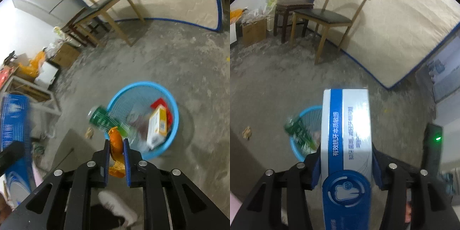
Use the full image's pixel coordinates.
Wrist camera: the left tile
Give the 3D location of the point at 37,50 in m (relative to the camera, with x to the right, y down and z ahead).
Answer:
(-1.402, -1.182, 1.322)

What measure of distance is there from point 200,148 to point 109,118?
400 mm

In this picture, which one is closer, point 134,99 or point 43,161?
point 134,99

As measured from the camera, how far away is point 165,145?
251mm

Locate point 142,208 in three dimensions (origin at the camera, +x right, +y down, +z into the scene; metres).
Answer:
(0.135, 0.469, 0.383)

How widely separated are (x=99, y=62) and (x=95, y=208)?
105.4 centimetres

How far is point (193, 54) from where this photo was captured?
43.5 cm

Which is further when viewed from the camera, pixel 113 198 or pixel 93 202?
pixel 93 202

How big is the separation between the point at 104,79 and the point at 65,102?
513 millimetres

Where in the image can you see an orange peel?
(116, 141)

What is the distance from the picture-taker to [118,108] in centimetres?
40.1

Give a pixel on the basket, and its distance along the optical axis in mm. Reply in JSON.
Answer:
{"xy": [176, 113], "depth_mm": 246}

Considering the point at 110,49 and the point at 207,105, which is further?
the point at 110,49

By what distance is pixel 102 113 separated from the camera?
318mm

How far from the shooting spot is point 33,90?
1247 mm

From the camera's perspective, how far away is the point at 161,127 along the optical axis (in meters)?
0.286

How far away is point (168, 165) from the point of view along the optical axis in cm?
39.8

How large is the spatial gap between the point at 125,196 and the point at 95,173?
0.545 metres

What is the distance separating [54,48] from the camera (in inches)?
39.63
